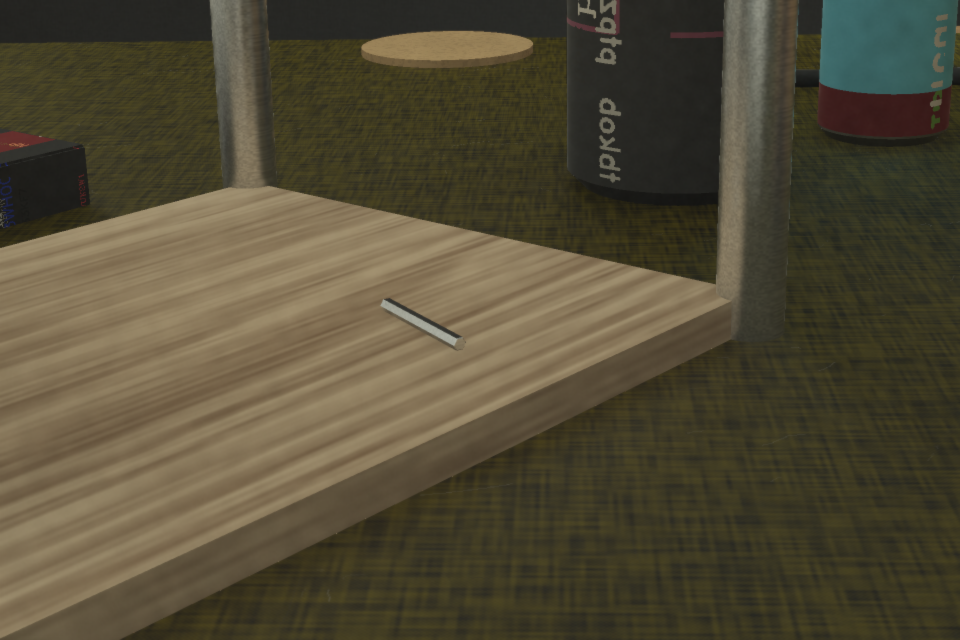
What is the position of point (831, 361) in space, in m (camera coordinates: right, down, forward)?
(0.093, 0.011, 0.437)

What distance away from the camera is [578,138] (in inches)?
23.54

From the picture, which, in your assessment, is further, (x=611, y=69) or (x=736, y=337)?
(x=611, y=69)

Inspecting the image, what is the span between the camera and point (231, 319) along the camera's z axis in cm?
44.4

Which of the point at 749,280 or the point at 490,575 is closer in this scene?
the point at 490,575

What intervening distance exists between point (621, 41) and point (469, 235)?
10.2 cm

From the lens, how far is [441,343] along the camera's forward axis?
42.3cm

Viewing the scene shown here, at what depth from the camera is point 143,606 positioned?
0.309 m

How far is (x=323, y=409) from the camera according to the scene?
0.382 m

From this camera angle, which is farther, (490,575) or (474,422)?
(474,422)

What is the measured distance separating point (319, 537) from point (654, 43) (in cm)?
27.8

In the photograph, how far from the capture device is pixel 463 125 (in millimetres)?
719

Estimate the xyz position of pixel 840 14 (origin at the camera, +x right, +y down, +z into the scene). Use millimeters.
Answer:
(143, -122, 658)

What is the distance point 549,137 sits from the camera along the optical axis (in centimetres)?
69.4

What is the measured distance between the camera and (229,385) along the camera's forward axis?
0.398 metres

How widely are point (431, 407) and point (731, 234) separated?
0.361ft
